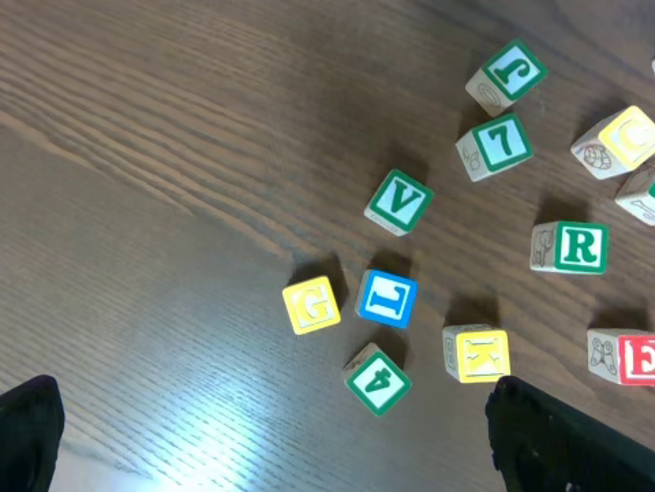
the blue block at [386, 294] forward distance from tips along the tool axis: 0.16 meters
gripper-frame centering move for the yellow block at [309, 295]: Right 0.02 meters, then down 0.08 meters
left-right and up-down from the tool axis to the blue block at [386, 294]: Right 0.07 meters, then down 0.07 meters
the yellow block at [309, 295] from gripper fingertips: 0.18 meters
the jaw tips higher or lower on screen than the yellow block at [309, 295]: Lower
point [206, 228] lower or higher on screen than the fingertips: Higher
